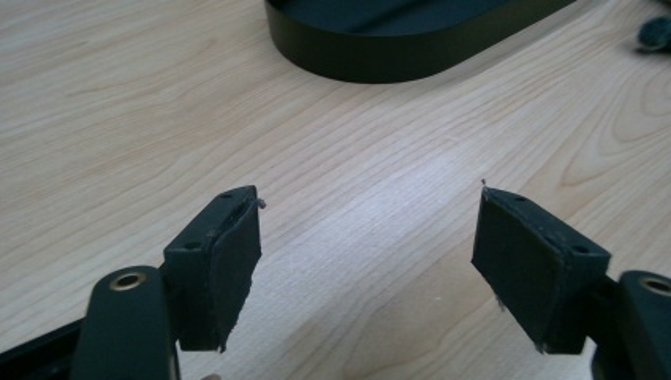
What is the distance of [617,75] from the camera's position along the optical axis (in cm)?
20.3

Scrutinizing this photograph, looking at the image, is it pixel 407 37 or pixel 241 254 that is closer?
pixel 241 254

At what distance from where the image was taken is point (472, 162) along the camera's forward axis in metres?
0.168

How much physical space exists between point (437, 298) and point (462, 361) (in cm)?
2.3

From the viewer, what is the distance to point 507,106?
0.624ft

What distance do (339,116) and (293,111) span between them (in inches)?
1.04

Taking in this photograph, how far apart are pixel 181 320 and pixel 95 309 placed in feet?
0.056

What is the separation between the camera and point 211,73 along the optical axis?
0.713 feet

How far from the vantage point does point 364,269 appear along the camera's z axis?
0.138 m

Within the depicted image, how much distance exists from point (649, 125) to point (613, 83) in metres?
0.035

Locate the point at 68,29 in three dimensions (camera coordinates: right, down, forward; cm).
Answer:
(-19.9, -12.0, 25.4)

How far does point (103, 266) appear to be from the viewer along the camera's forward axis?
0.144 meters

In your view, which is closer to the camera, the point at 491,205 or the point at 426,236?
the point at 491,205

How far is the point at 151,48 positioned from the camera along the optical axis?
0.236 meters

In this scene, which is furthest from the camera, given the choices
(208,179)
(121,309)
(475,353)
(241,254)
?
(208,179)

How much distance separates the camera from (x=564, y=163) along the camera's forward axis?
0.544 feet

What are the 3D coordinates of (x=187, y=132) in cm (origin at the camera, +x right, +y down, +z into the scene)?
(-8.1, -3.2, 18.8)

